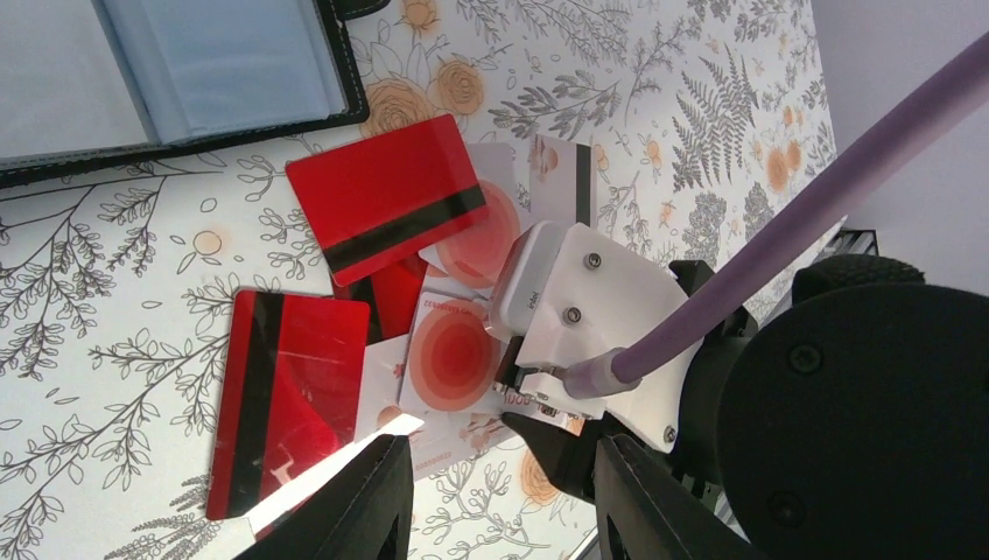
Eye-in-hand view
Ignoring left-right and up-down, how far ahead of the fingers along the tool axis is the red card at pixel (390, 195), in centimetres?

14.9 cm

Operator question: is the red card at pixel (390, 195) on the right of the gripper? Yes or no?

no

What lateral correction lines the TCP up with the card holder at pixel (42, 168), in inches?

left: 5.5 in

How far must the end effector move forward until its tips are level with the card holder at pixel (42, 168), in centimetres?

7.7 cm

